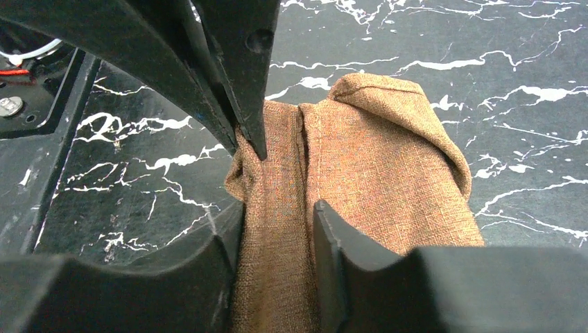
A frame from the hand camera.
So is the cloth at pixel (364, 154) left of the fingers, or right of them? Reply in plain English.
The answer is right.
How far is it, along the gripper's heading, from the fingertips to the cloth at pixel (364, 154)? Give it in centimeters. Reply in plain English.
Close to 3.5 cm.
